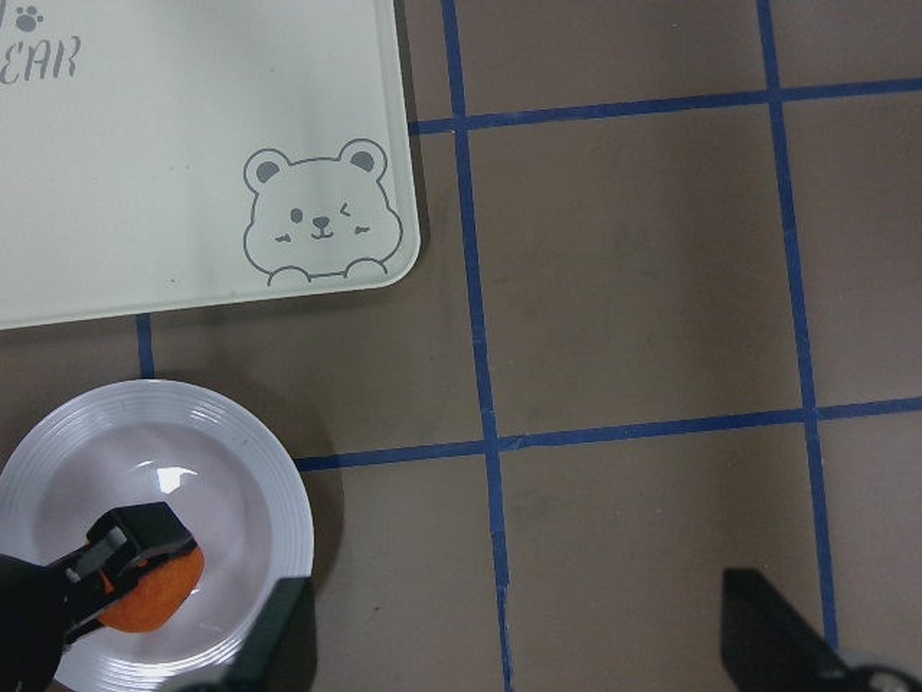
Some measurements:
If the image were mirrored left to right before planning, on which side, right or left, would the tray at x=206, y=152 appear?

right

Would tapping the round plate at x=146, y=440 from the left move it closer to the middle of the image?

yes

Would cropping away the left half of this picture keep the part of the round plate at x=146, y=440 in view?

no

